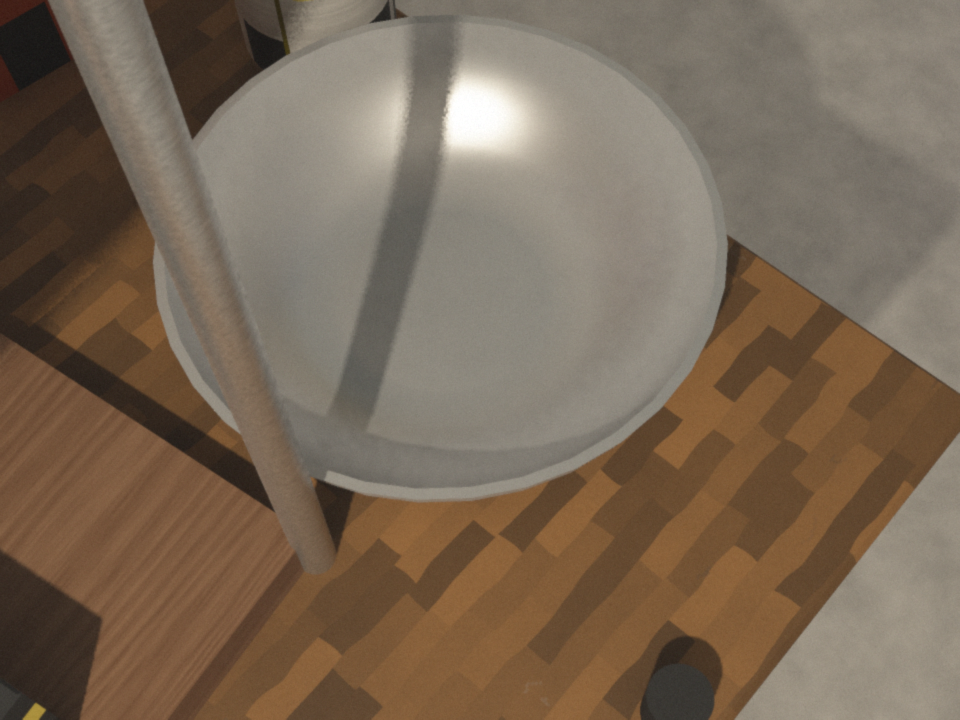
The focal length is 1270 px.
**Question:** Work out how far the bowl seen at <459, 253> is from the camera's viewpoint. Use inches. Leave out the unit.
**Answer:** 15.7

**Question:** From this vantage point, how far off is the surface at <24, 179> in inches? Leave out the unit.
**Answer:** 16.5

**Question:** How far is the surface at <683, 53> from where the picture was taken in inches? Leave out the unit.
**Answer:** 58.1

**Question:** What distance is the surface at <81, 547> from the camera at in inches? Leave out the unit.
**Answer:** 13.4

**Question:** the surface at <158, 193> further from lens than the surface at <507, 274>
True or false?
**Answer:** false

